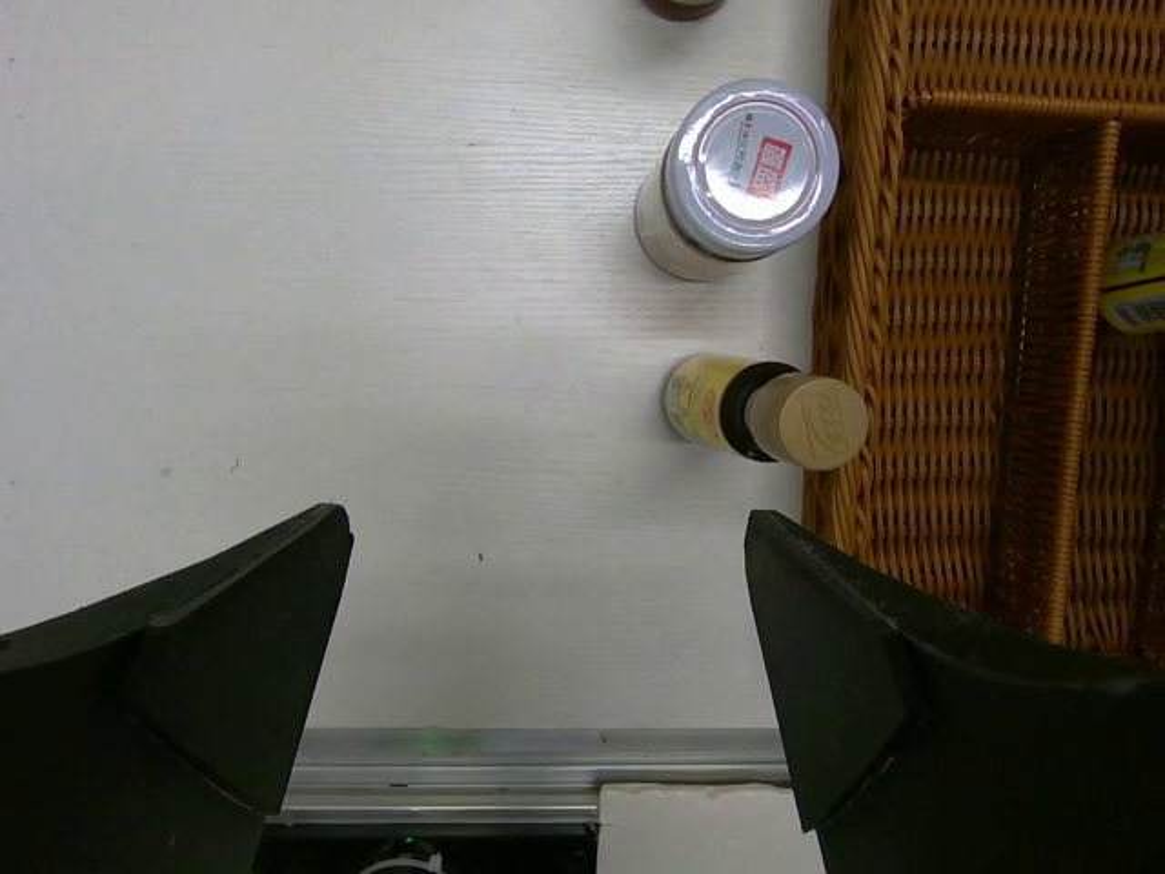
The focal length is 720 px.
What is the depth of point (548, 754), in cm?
37.6
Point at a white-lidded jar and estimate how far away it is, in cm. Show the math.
Position in the image: (741, 182)
Endpoints: (670, 142), (810, 231)
Size in pixels = √((810 − 670)² + (231 − 142)²) = 166 px
Actual size ≈ 6.0 cm
Depth = focal length × actual size / size in pixels = 720 × 6.0 / 166 = 26.0 cm
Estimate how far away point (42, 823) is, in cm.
6.8
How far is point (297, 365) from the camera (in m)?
0.346
